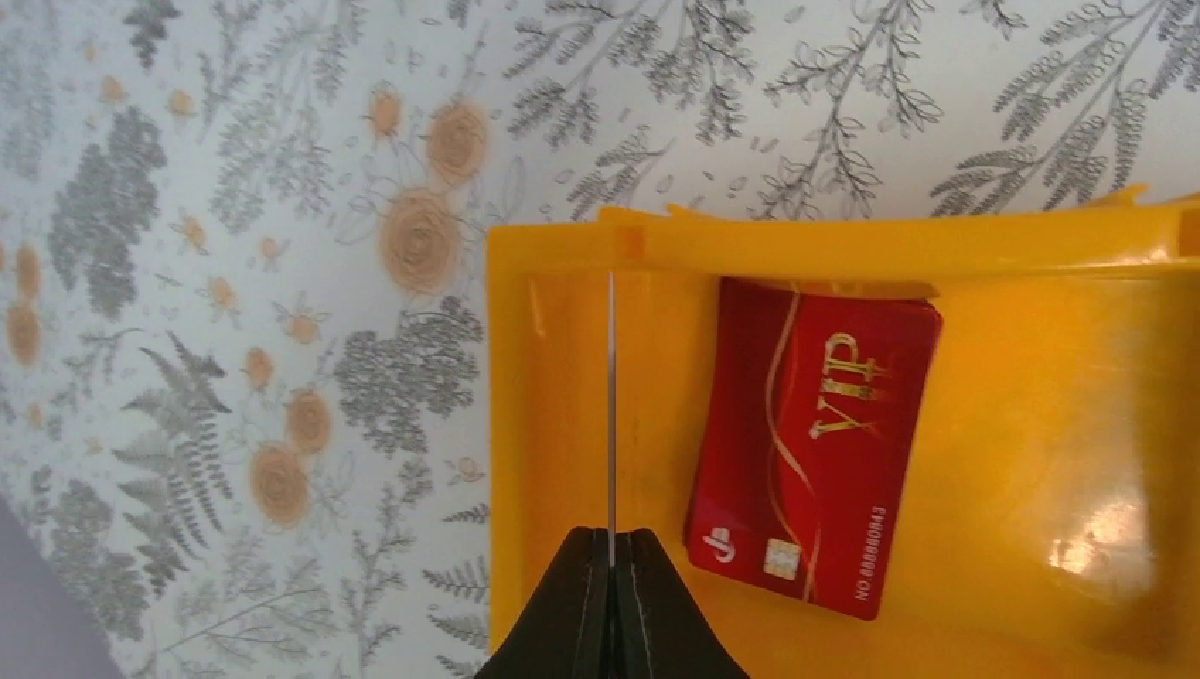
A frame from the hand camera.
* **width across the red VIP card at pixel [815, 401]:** 53 mm
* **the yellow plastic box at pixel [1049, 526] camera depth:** 160 mm
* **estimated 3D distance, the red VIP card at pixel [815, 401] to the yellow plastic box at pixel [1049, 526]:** 68 mm
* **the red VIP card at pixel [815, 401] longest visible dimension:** 85 mm
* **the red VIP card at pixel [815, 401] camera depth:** 166 mm
